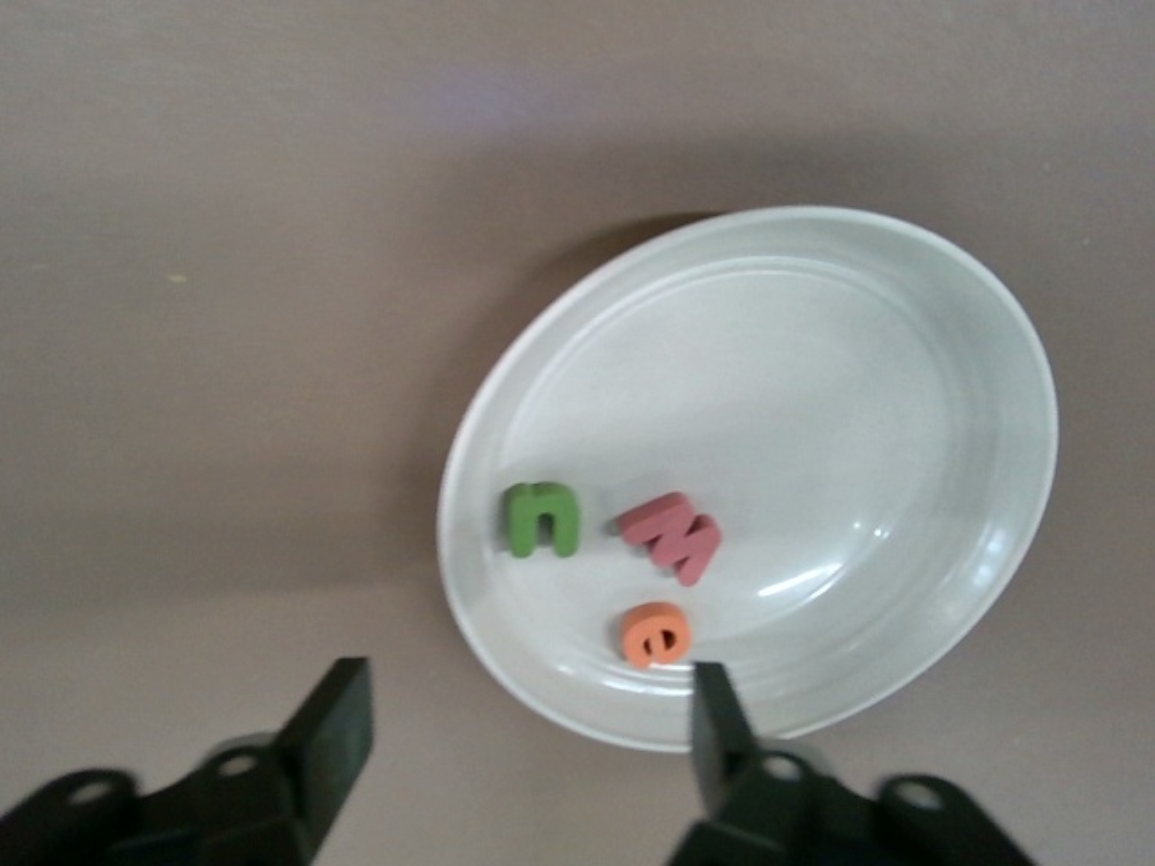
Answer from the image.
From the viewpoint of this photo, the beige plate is 214 mm away.
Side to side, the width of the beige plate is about 194 mm.
